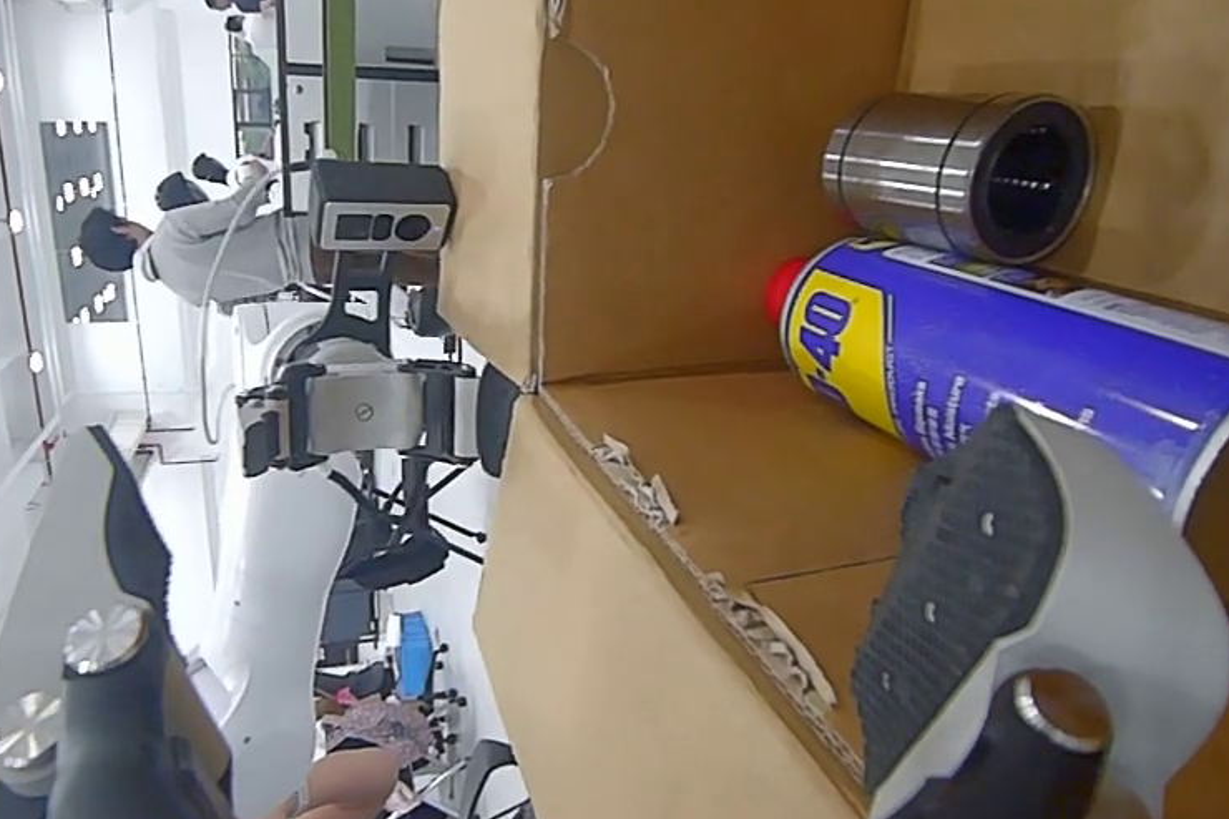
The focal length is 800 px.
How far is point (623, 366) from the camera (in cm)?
31.8
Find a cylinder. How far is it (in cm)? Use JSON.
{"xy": [985, 163], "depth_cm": 22.4}
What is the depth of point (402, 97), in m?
1.924
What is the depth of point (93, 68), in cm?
626.5
